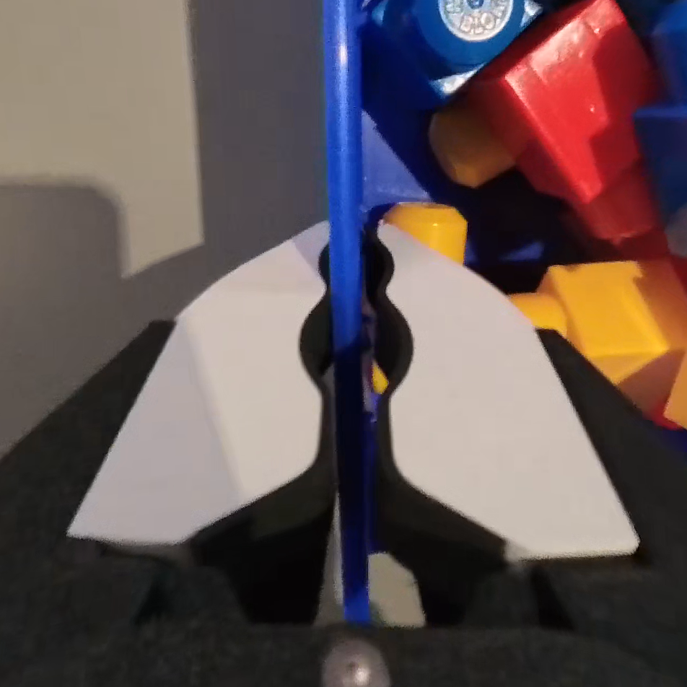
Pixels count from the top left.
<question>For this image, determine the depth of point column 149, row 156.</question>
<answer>about 18.6 centimeters</answer>
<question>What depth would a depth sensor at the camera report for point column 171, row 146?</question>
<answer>about 18.5 centimeters</answer>
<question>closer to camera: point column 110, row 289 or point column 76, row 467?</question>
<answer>point column 76, row 467</answer>
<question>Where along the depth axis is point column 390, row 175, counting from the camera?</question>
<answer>about 17.5 centimeters</answer>
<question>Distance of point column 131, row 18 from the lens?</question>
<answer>about 17.1 centimeters</answer>
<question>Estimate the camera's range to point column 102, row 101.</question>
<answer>about 17.8 centimeters</answer>
